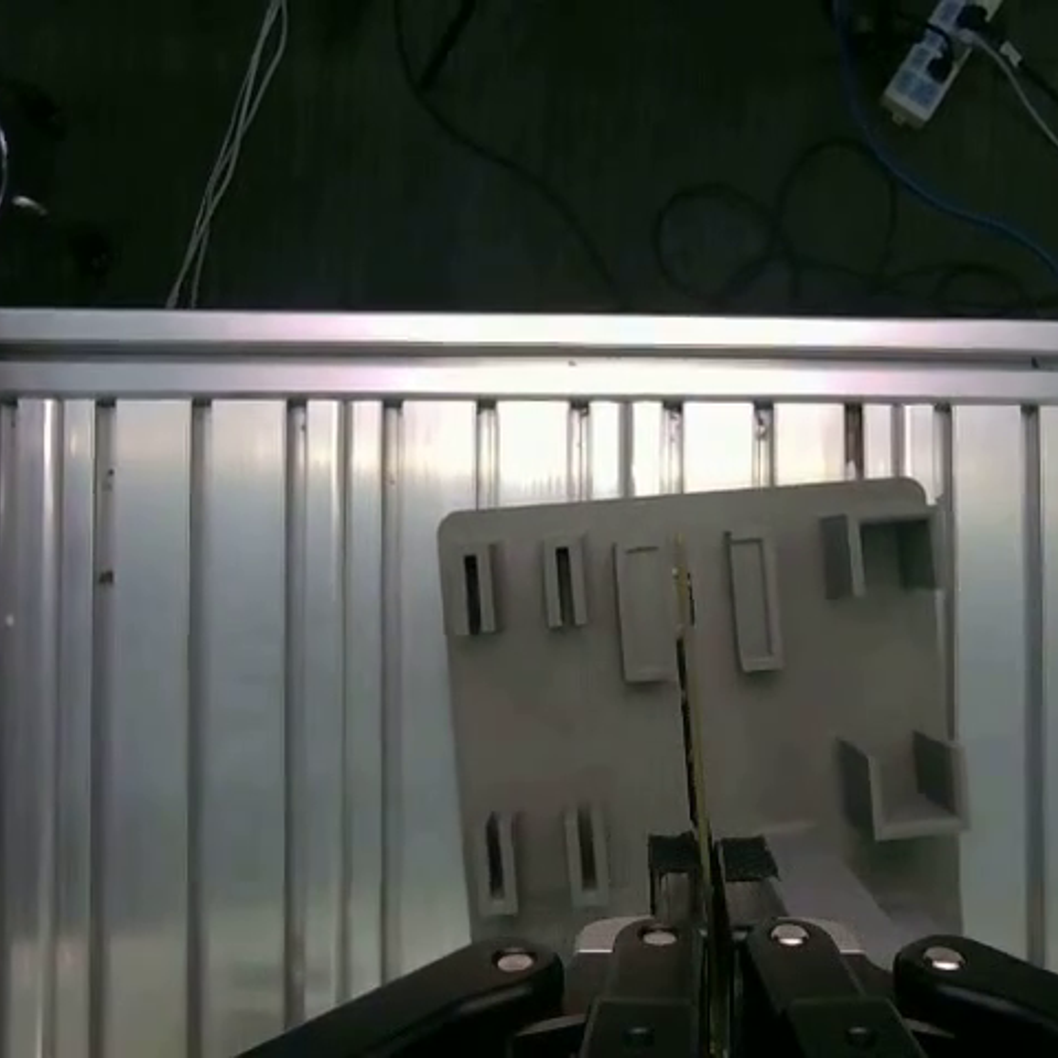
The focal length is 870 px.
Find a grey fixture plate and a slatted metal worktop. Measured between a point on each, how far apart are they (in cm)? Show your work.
Grey fixture plate: at (799, 730), depth: about 36.7 cm
Slatted metal worktop: at (217, 664), depth: about 36.4 cm
Offset in the image plane: about 24.6 cm
Depth offset = 36.7 - 36.4 = 0.3 cm
Distance = sqrt(offset in the image plane^2 + depth offset^2) = sqrt(24.6^2 + 0.3^2) = 24.6 cm
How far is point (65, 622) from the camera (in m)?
0.360
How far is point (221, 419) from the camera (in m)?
0.367
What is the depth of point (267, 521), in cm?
36.7
